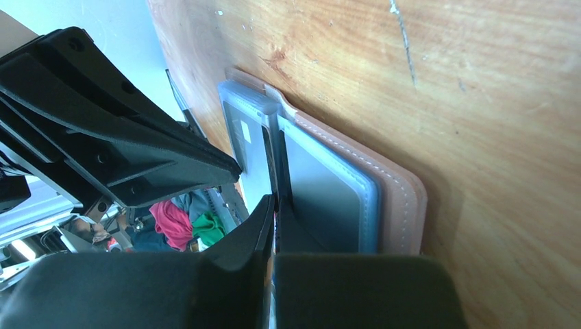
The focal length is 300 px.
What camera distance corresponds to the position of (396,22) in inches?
2.52

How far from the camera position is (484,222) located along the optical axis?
62 millimetres

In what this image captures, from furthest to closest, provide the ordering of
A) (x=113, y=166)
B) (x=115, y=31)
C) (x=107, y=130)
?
(x=115, y=31), (x=113, y=166), (x=107, y=130)

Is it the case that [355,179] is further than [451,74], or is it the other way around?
[355,179]

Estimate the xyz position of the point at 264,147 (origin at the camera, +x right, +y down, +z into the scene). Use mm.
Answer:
(-10, -7, 133)

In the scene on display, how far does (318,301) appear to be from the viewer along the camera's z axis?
30mm

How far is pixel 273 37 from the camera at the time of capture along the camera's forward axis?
0.398 feet

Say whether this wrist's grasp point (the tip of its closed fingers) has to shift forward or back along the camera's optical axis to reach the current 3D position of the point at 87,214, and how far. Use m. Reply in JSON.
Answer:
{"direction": "forward", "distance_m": 0.035}

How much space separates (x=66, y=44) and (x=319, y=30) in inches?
5.72

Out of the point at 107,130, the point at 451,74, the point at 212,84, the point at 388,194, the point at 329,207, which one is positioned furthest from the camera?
the point at 212,84

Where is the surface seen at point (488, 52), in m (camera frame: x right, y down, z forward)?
(0.034, -0.019, 0.049)

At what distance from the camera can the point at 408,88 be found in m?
0.067

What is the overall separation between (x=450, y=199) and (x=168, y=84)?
78.3 cm

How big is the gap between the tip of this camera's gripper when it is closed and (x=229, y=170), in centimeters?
4.0

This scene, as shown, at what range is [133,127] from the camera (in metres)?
0.161

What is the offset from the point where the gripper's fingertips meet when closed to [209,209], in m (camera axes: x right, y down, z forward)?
(-0.225, 0.117, 0.716)

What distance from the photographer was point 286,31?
0.360ft

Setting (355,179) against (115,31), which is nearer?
(355,179)

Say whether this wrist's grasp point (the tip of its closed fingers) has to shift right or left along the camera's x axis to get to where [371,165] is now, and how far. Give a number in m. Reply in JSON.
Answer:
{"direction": "right", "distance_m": 0.029}

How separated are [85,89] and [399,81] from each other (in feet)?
0.550

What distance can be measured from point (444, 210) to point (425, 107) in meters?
0.025

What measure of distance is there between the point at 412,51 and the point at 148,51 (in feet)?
2.426

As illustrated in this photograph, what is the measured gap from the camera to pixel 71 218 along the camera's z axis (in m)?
0.769

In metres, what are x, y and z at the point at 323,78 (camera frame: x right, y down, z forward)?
(0.012, -0.028, 0.098)

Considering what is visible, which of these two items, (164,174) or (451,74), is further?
(164,174)

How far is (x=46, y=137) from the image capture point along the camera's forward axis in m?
0.153
